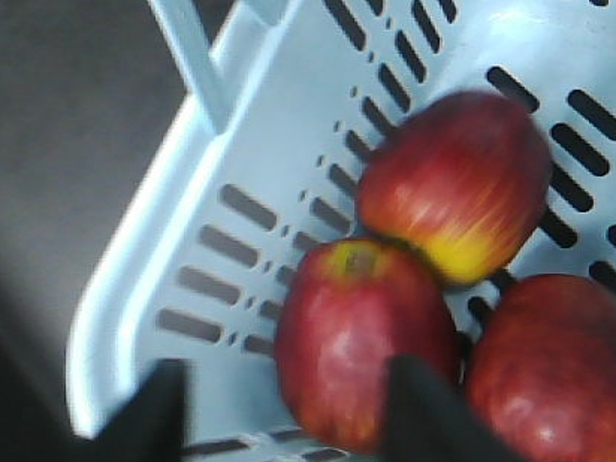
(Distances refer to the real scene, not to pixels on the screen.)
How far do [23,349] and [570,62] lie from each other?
0.336 m

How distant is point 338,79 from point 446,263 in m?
0.084

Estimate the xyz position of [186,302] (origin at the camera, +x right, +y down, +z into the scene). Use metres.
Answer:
(-0.043, 0.025, 0.260)

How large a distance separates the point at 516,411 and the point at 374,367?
0.052 meters

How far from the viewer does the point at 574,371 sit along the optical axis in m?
0.270

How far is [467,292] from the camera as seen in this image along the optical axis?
1.111ft

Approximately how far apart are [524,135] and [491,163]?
22 mm

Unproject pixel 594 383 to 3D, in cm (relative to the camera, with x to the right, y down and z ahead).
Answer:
(10.0, 5.4, 26.6)

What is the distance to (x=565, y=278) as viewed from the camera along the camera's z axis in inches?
11.97

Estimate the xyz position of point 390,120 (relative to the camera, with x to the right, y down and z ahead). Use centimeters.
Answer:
(3.8, -5.1, 34.3)

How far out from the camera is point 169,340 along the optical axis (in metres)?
0.260

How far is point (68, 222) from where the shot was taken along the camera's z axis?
0.457m

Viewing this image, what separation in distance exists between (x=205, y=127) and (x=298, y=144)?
0.046 meters

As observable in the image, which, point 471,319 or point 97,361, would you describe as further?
point 471,319

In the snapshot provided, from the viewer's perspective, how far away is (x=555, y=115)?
0.350 meters

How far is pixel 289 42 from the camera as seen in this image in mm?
259

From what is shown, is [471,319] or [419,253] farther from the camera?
[471,319]

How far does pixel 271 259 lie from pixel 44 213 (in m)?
0.229

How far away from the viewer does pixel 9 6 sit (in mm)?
532

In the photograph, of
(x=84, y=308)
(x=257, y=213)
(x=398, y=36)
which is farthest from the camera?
(x=398, y=36)

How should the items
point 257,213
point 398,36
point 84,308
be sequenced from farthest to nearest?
point 398,36 > point 257,213 > point 84,308

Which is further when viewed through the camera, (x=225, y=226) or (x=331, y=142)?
(x=331, y=142)

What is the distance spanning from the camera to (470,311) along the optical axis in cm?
33.7
